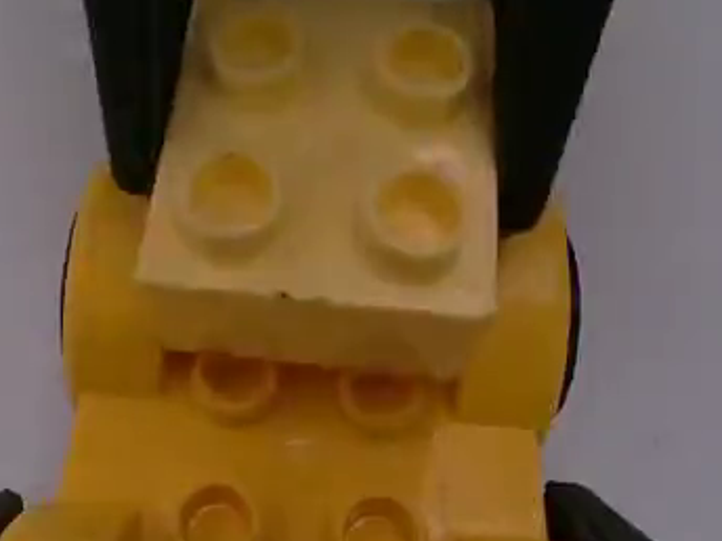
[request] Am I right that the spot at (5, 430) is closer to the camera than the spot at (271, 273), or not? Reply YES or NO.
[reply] NO
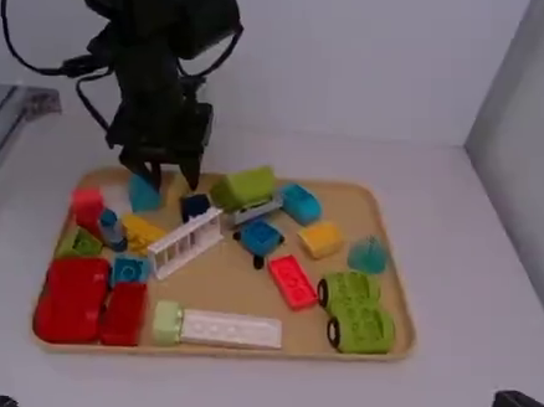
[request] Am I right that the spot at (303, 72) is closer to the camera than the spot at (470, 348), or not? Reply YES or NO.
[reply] NO
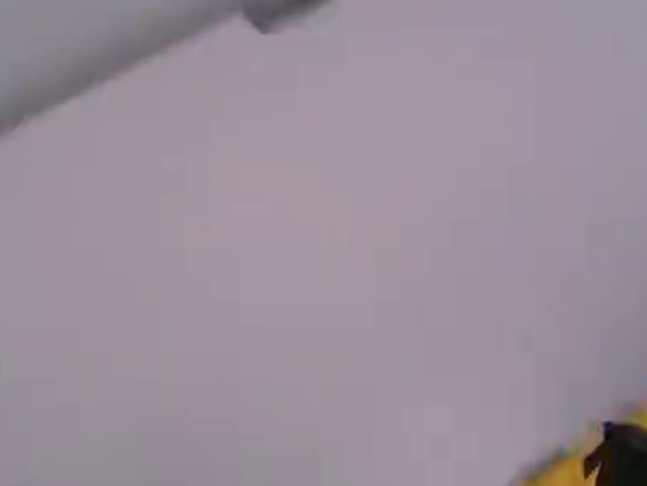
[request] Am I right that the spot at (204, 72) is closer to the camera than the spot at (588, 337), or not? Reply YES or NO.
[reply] NO
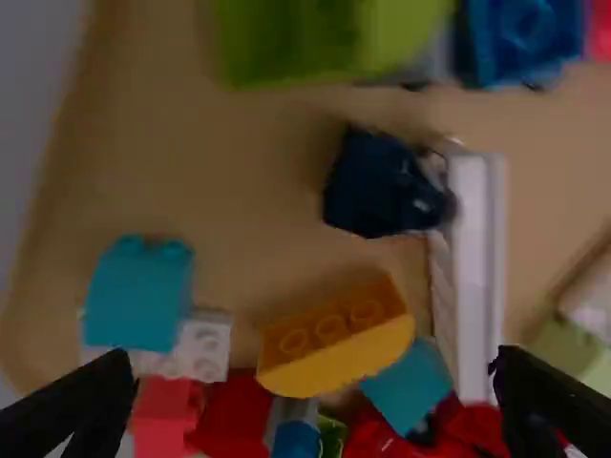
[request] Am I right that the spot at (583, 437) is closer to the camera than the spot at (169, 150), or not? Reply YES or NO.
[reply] YES
